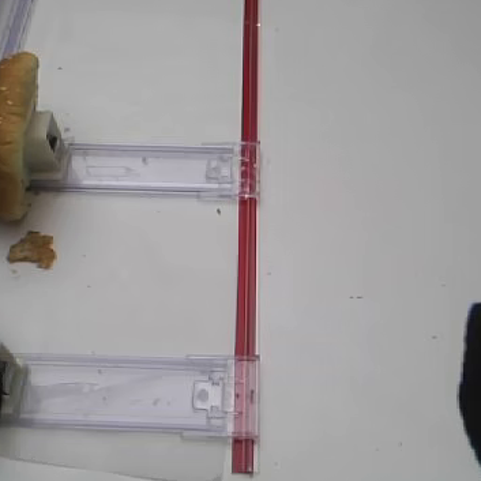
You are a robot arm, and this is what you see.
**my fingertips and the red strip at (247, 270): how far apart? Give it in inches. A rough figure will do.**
9 inches.

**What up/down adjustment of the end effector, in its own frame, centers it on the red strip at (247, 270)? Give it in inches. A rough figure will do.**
4 inches down.

